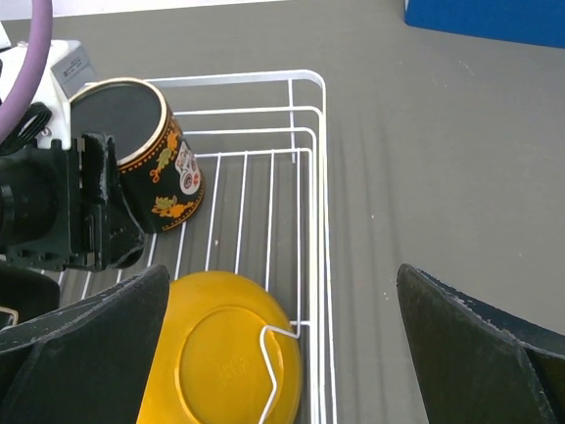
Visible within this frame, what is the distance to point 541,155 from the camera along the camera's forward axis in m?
0.425

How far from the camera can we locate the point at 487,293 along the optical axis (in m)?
0.359

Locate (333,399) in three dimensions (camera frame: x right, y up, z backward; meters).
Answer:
(0.044, -0.163, -0.328)

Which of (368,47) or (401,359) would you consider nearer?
(401,359)

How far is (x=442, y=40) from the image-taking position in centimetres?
52.4

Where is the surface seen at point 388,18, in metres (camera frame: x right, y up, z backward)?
(0.153, 0.281, -0.555)

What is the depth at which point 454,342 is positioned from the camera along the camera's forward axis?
97 millimetres

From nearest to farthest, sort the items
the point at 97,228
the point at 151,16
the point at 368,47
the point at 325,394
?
the point at 97,228, the point at 325,394, the point at 368,47, the point at 151,16

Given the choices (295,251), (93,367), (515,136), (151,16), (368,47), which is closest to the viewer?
(93,367)

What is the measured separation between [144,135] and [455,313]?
282 millimetres

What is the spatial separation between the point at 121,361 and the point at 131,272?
316 millimetres

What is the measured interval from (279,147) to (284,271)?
0.514 ft

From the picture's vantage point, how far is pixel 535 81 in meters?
0.476

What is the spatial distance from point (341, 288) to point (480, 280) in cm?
13.5

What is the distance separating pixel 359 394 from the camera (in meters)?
0.329

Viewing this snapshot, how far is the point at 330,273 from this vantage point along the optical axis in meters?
0.383

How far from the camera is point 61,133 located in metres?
0.238

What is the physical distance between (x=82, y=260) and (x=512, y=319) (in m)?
0.258

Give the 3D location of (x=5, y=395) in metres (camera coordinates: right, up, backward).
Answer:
(-0.046, -0.031, -0.064)

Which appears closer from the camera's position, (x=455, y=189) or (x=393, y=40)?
(x=455, y=189)

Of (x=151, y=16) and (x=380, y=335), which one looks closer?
(x=380, y=335)

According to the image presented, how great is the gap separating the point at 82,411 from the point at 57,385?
0.047ft

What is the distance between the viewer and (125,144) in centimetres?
31.1
